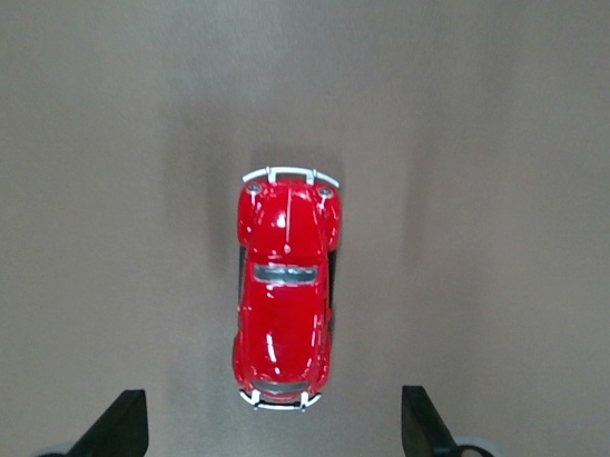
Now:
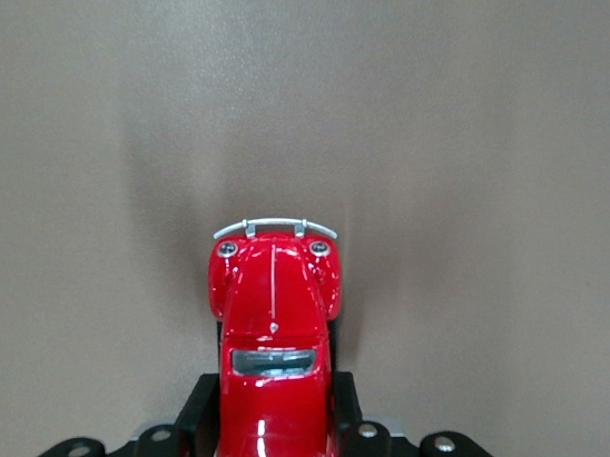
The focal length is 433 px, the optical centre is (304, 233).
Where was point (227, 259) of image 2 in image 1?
[253, 196]
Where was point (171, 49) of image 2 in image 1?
[217, 30]
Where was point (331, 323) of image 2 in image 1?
[331, 253]
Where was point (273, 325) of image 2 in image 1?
[286, 247]
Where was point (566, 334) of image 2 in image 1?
[521, 277]
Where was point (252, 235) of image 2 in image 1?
[273, 180]
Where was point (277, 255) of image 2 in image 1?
[293, 196]
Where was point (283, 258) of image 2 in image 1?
[297, 199]
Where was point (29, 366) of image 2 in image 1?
[90, 281]
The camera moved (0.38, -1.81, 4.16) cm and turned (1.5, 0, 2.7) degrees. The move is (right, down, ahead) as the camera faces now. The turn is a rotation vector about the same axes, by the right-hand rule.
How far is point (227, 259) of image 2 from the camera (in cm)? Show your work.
In image 1: (253, 196)
Lens distortion: small
Corrected for the turn = (253, 196) rotated by (-1.5, 0, -2.7) degrees = (252, 210)
Disparity in y = 210 − 259 = -49 px
Pixels from centre = 210 − 233 = -23 px
Depth = (focal length × move down − pixels from centre × move ahead) / disparity = (433 × (-1.81) − (-23) × 4.16) / (-49) = (-783.73 − (-95.68)) / (-49) = -688.05 / (-49) = 14.0 cm
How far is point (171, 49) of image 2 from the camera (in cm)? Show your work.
In image 1: (217, 30)
Lens distortion: small
Corrected for the turn = (217, 30) rotated by (-1.5, 0, -2.7) degrees = (209, 48)
Disparity in x = 209 − 171 = 38 px
Pixels from centre = 209 − 304 = -95 px
Depth = (focal length × move right − pixels from centre × move ahead) / disparity = (433 × 0.38 − (-95) × 4.16) / 38 = (164.54 − (-395.2)) / 38 = 559.74 / 38 = 14.7 cm
